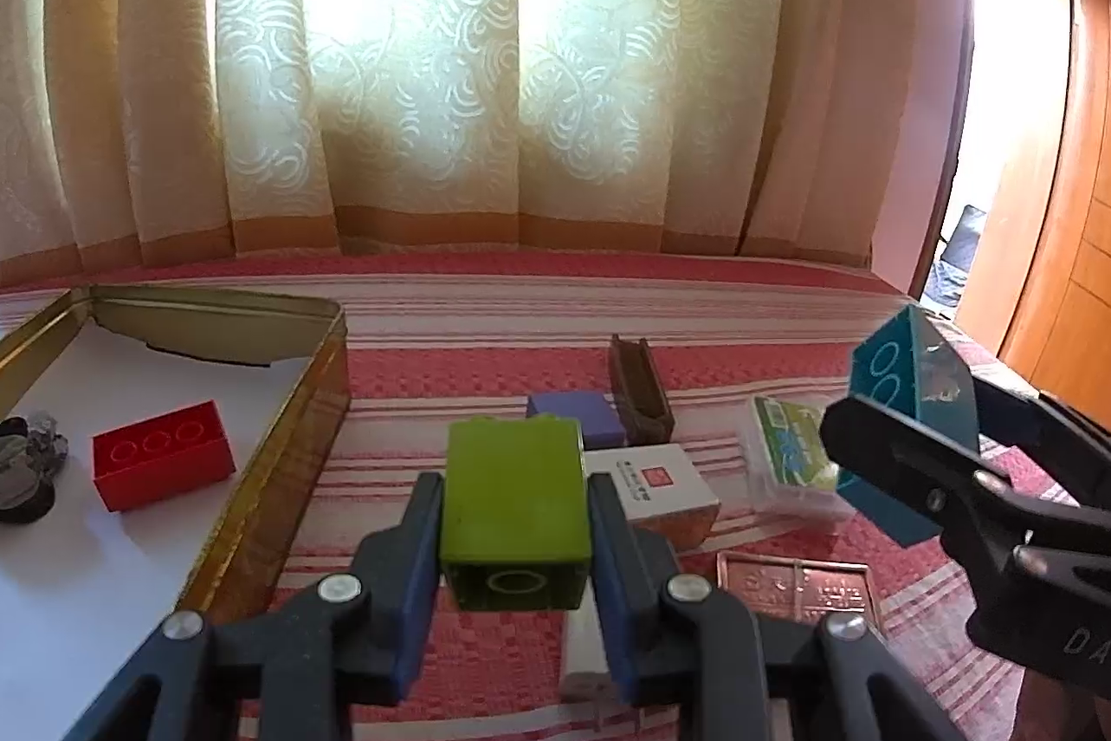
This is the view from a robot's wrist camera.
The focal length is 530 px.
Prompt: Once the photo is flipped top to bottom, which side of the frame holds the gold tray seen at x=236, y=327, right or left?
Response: left

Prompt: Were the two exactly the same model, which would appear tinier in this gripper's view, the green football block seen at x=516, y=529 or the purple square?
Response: the purple square

